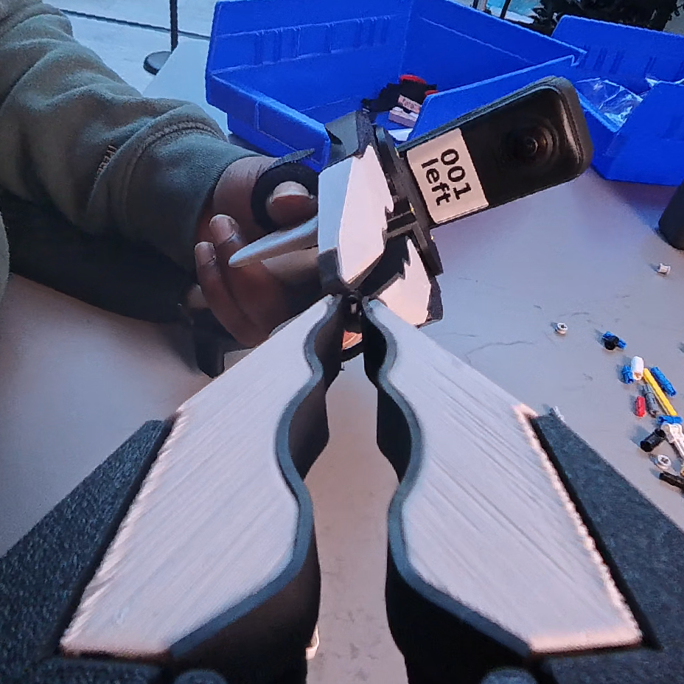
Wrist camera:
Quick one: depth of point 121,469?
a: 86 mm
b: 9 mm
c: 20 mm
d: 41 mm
a
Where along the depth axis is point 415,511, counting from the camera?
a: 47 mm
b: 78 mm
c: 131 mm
b
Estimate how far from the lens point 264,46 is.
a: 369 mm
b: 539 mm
b
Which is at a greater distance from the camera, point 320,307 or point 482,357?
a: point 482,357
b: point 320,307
a
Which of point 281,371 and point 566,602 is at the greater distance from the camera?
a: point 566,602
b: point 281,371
b
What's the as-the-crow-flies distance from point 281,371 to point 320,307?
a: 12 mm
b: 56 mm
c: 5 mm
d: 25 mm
d
